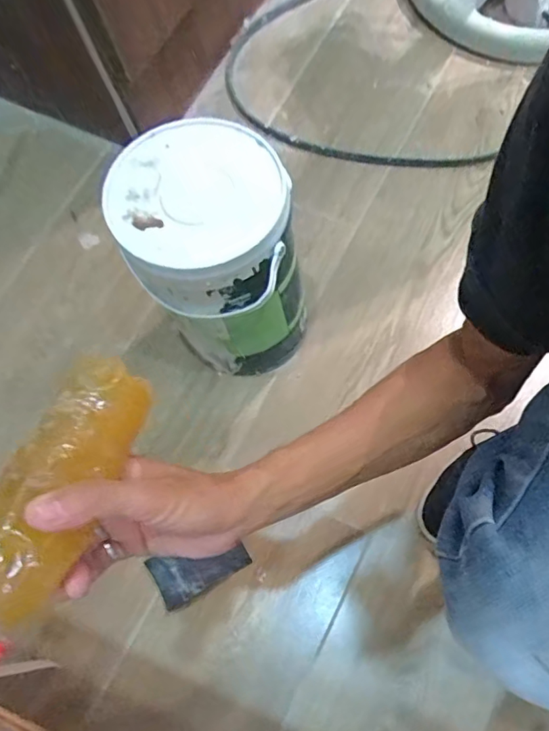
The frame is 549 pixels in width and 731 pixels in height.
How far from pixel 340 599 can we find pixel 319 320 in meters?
0.37

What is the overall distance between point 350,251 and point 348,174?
5.01 inches

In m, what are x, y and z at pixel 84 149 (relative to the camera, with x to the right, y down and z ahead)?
(-0.269, -0.302, 0.956)

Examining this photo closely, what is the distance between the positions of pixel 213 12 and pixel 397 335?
63.5cm

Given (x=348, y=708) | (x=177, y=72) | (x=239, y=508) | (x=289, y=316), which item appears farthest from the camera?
(x=177, y=72)

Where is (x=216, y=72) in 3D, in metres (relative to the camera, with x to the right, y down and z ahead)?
(-0.066, -0.429, 0.964)

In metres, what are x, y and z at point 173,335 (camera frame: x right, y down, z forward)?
(-0.124, -0.022, 0.751)

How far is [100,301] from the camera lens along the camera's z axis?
0.82 meters

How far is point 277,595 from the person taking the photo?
21.77 inches

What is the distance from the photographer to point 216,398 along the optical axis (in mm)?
689

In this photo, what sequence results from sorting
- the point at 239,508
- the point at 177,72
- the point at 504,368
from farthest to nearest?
the point at 177,72
the point at 504,368
the point at 239,508

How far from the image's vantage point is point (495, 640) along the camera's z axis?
0.18m

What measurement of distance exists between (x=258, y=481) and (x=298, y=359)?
0.36 metres

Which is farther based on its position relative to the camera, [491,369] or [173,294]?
[173,294]

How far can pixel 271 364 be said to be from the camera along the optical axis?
2.256 feet

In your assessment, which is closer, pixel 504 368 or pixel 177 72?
pixel 504 368

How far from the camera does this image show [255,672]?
51.2cm

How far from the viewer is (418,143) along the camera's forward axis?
2.793ft

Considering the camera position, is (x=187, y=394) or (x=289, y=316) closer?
(x=289, y=316)

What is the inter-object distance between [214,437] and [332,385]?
0.17 metres

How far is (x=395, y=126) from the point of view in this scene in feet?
2.88

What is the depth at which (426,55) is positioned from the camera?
3.109 ft

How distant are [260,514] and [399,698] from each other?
0.33 meters
